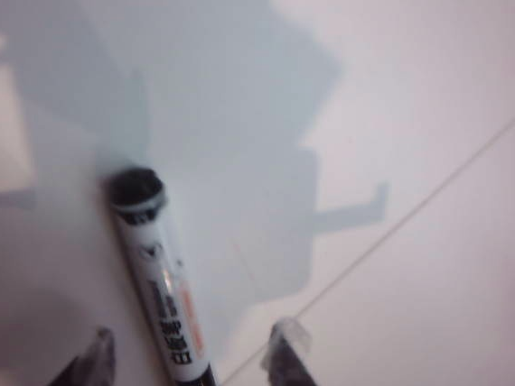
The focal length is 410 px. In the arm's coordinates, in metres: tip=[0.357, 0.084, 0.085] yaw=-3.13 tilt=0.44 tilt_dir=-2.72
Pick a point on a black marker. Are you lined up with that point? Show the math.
Black marker: at (138, 199)
Spot straight below the gripper: (156, 247)
Gap right in the image ~ -0.004 m
Gap up in the image ~ 0.017 m
Image right, in the arm's axes = (cos(yaw), sin(yaw)) = (cos(-3.13), sin(-3.13)) = (-1.000, -0.012)
Image up, in the arm's axes = (-sin(yaw), cos(yaw)) = (0.012, -1.000)
Move = gap right * image right + gap up * image up = -0.004 * (-1.000, -0.012) + 0.017 * (0.012, -1.000) = (0.004, -0.017) m
Goal = tip + move = (0.357, 0.084) + (0.004, -0.017) = (0.361, 0.067) m
Distance to move = sqrt(0.004**2 + (-0.017)**2) = 0.017 m
Lined up (within 0.02 m)? 0.017 < 0.02, so yes
